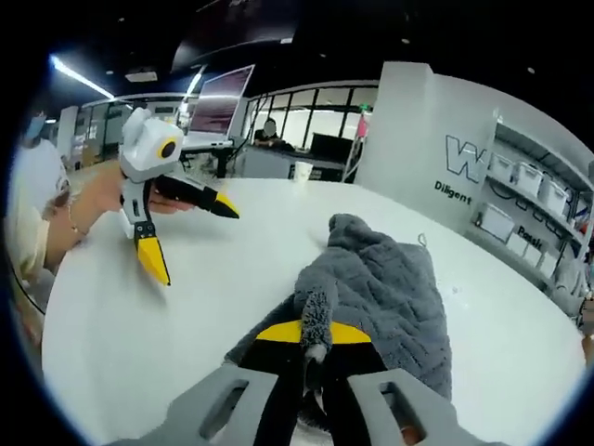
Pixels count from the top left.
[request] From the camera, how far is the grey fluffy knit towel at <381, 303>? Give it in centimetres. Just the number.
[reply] 18.8
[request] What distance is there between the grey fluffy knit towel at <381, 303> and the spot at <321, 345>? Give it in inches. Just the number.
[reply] 5.4
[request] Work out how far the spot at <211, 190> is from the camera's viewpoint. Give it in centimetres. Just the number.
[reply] 25.8
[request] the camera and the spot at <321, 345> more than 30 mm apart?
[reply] Yes
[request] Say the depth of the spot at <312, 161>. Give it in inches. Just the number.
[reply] 90.7
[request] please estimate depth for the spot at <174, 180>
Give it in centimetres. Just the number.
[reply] 22.1
